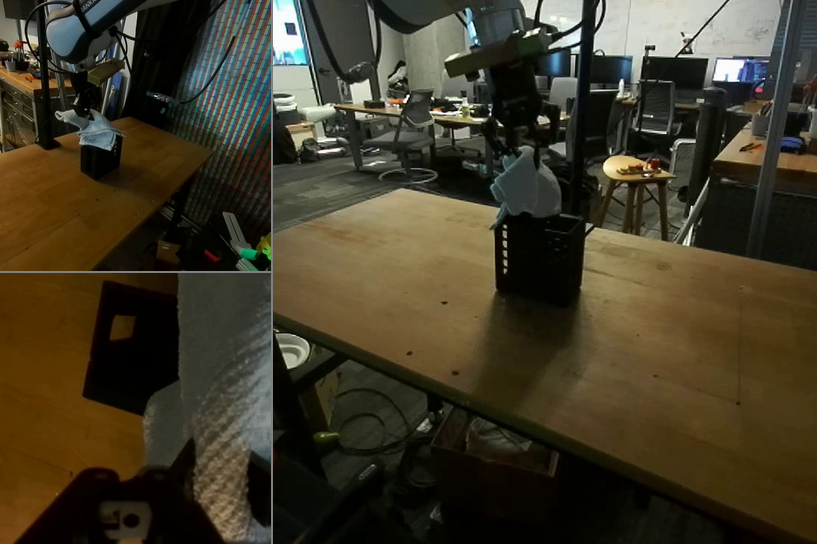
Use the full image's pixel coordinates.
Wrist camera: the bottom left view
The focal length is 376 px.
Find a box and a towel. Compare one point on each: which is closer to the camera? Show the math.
Box: at (107, 397), depth ≈ 40.2 cm
Towel: at (254, 338), depth ≈ 14.6 cm
Compare the depths: 14.6 < 40.2
Closer: towel
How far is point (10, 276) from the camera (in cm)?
40.2
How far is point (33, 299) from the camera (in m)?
0.401
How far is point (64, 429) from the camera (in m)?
0.426
